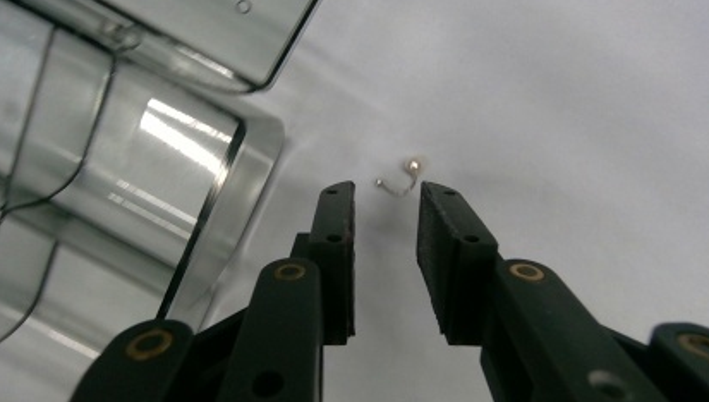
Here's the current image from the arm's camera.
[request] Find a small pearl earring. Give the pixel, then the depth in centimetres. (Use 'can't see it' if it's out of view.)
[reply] (412, 165), 12.0 centimetres
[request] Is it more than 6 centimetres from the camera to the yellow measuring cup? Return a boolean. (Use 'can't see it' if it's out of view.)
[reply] can't see it
